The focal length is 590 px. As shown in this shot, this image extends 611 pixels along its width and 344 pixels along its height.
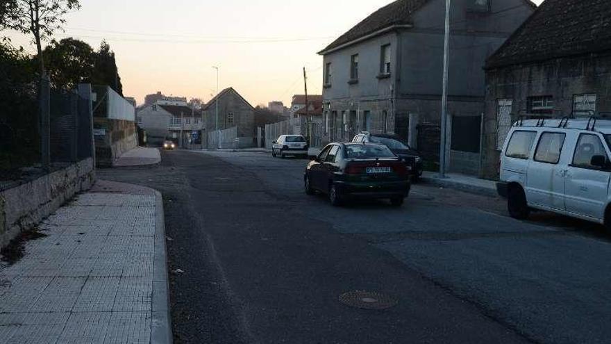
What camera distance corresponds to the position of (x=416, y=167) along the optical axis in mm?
20391

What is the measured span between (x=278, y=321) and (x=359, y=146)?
8837mm

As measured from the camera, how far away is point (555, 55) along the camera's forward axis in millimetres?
17000

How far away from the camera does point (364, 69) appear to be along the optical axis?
32.2 m

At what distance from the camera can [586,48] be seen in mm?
15867

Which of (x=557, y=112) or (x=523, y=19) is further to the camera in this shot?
(x=523, y=19)

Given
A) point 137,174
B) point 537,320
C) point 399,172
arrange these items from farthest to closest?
1. point 137,174
2. point 399,172
3. point 537,320

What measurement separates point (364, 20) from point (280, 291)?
31.7m

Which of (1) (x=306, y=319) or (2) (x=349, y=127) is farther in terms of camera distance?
(2) (x=349, y=127)

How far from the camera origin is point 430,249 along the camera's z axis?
8.79 m

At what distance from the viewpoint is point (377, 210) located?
13125 mm

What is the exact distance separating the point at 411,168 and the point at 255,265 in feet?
43.5

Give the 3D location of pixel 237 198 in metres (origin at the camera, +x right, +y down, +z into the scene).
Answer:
(-1.72, 0.67, 15.03)

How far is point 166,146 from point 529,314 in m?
71.6

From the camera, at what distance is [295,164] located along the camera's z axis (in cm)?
2997

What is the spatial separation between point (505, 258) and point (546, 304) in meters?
2.20

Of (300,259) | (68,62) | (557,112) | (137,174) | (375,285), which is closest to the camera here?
(375,285)

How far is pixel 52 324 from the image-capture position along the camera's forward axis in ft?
16.2

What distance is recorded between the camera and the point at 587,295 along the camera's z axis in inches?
255

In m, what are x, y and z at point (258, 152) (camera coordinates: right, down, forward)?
(-4.16, -1.73, 52.41)

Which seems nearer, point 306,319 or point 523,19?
point 306,319

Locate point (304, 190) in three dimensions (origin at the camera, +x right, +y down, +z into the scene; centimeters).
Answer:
(-3, 52, 1705)

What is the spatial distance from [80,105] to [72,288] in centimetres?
974
